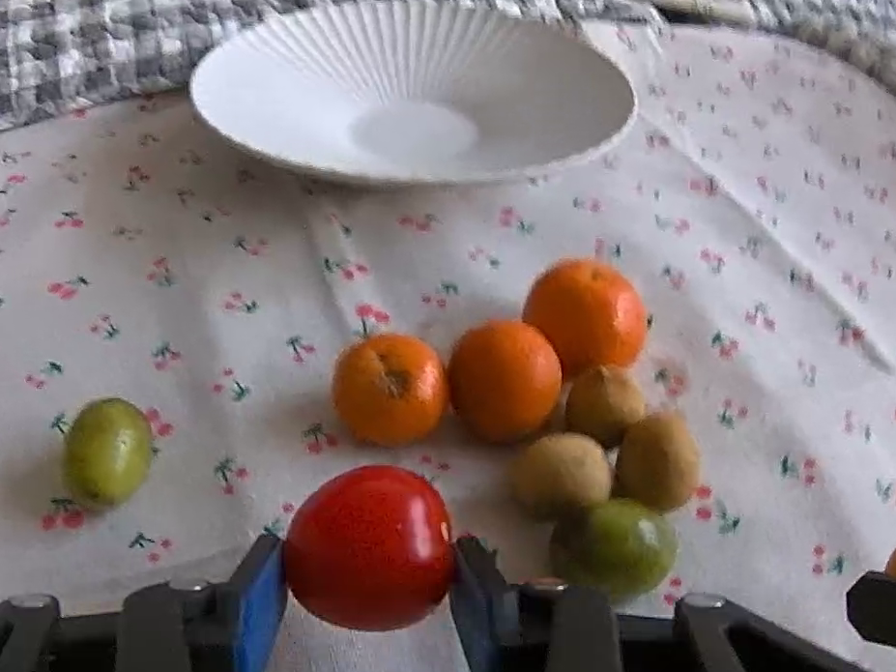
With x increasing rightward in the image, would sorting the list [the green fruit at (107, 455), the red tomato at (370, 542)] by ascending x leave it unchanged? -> yes
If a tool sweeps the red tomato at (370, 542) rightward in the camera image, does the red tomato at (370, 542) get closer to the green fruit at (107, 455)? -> no
